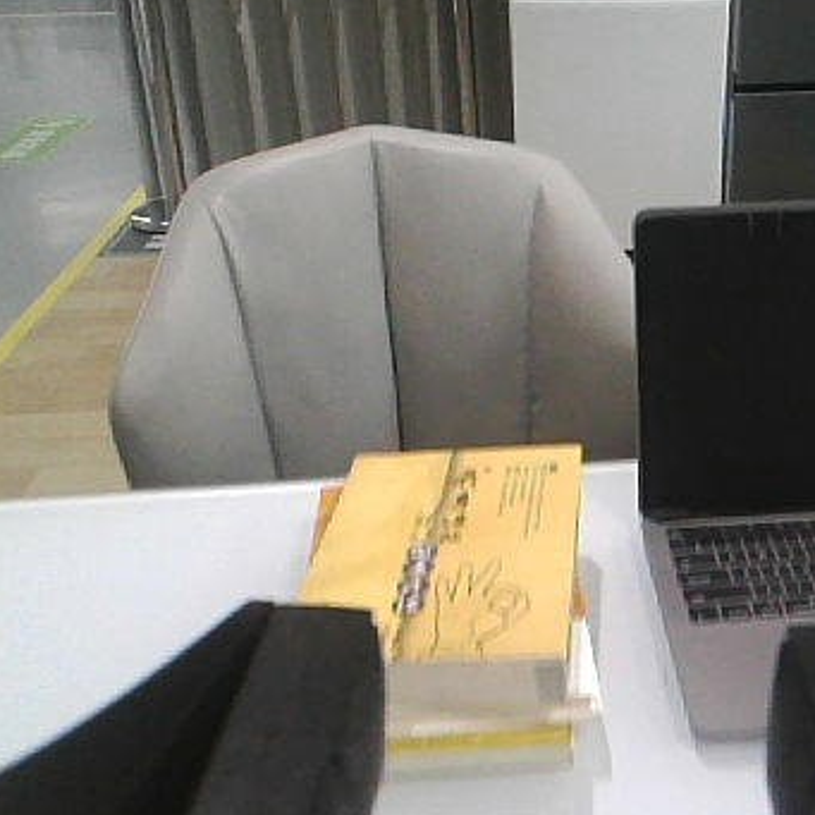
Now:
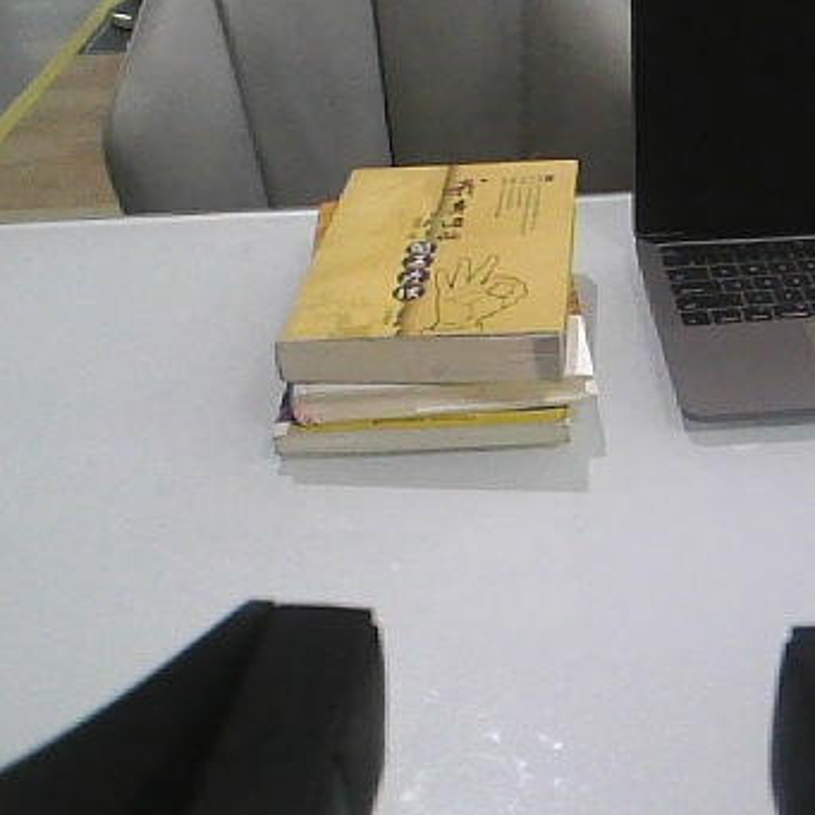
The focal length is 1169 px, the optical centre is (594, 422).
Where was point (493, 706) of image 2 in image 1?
out of view
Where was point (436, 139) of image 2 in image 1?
[442, 398]
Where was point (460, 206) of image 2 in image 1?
[462, 501]
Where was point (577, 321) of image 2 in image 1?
[580, 627]
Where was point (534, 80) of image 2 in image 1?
[539, 333]
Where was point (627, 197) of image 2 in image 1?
[632, 466]
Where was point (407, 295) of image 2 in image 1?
[406, 609]
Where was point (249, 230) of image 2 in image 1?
[251, 507]
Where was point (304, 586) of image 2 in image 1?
out of view
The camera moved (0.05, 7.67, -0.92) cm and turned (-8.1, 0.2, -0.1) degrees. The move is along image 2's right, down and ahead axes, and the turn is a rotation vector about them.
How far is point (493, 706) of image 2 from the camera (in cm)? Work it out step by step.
Match in image 1: out of view, so can't triangulate
Depth by eye ≈ 47.3 cm
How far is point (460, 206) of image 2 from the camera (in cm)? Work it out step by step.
Match in image 1: (462, 501)
Lens distortion: small
Corrected for the turn = (462, 501) rotated by (8.1, -0.2, 0.1) degrees = (458, 335)
Parallax in y = 335 - 206 = 129 px
Pixels from centre = 335 - 422 = -87 px
Depth = (focal length · move down - pixels from centre · move ahead) / parallax = (1169 · 7.67 - (-87) · (-0.92)) / 129 = (8966.23 - 80.04) / 129 = 8886.19 / 129 = 68.9 cm
